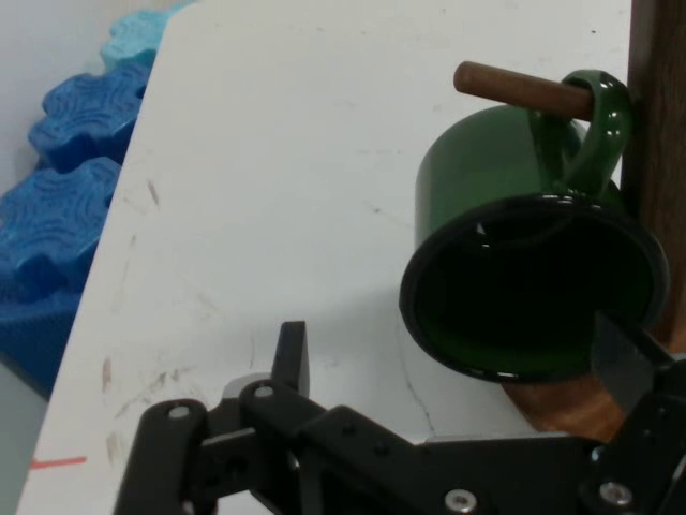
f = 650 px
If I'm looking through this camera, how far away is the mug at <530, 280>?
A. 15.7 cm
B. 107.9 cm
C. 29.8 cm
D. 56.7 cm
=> C
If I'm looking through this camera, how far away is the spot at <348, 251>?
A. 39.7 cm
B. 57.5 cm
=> A
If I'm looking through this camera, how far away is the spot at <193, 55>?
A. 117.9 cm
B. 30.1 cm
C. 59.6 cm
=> C
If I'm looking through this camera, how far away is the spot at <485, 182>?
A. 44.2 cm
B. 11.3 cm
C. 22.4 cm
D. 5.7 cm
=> C
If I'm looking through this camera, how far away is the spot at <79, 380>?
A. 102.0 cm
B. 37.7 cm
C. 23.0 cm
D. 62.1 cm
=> B
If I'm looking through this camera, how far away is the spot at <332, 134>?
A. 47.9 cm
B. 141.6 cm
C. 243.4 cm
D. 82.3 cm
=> A
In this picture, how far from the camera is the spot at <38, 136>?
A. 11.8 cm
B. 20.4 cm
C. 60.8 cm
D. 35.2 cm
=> C
